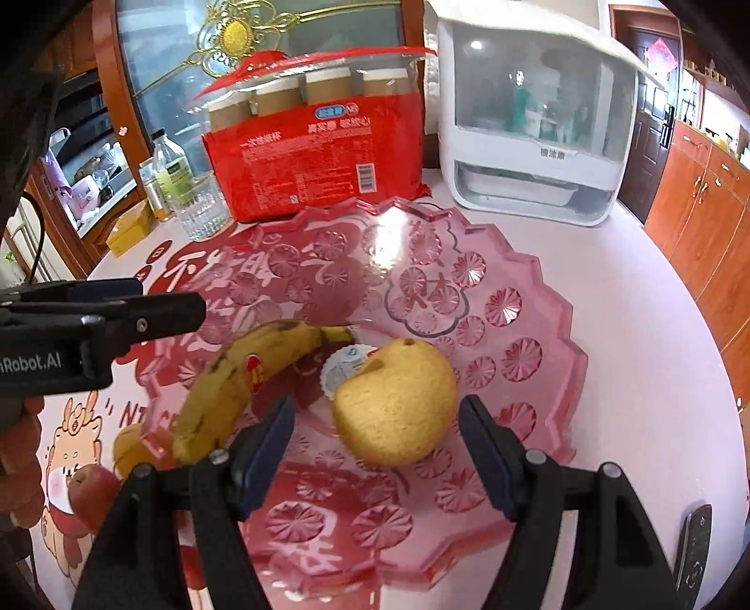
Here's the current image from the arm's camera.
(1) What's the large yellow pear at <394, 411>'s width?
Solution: It measures about 69 millimetres.
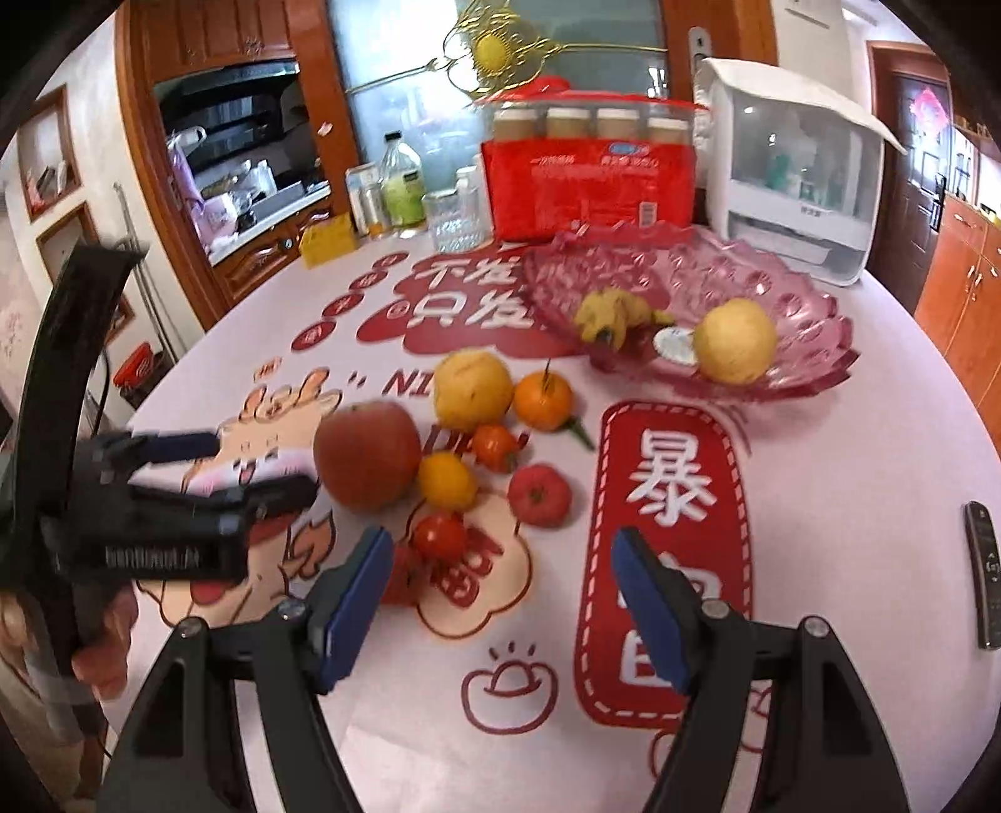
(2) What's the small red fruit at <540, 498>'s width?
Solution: It measures about 33 millimetres.
